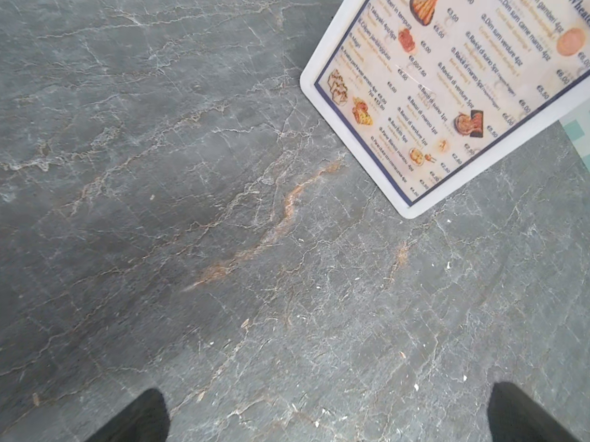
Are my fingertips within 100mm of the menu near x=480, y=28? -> no
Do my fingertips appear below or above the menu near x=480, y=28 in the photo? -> below
